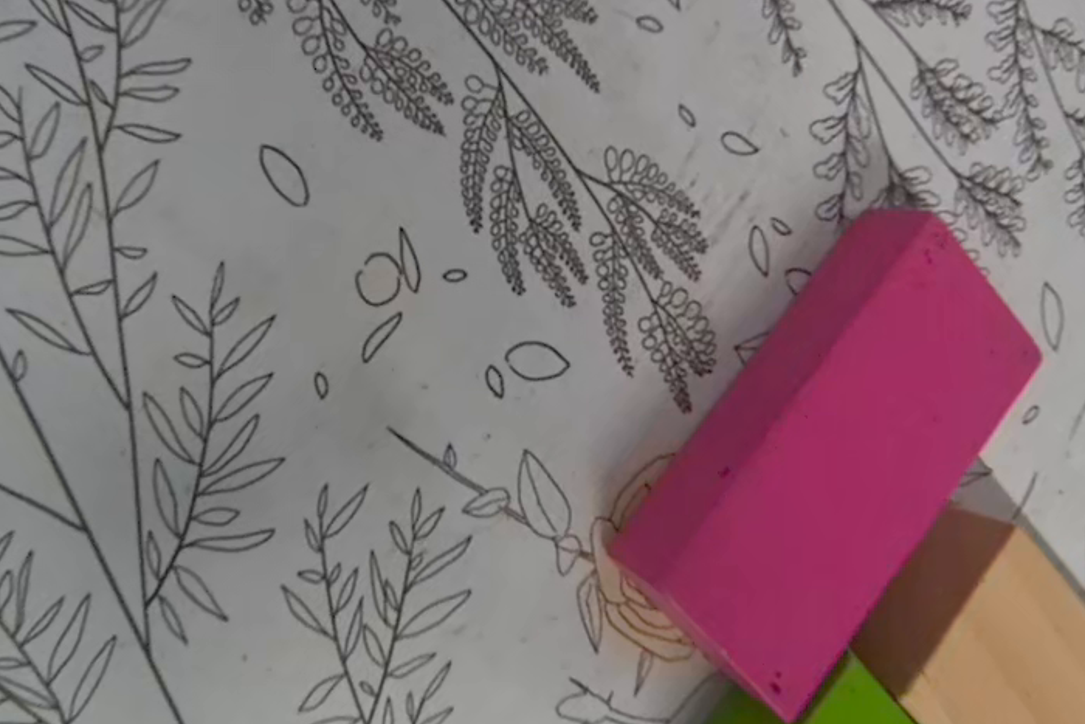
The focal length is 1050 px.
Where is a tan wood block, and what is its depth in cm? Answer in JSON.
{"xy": [983, 644], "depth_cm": 14.6}
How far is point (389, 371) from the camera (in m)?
0.13
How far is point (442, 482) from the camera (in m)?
0.13
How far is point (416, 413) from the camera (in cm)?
13.2
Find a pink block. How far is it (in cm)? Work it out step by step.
Position in the image: (797, 501)
Opposite edges: (696, 641), (975, 265)
Size in the image = √((975 - 696)² + (641 - 265)²) = 468 px
True size ≈ 6.0 cm
Distance = focal length × true size / size in the image = 1050 × 6.0 / 468 = 13.5 cm
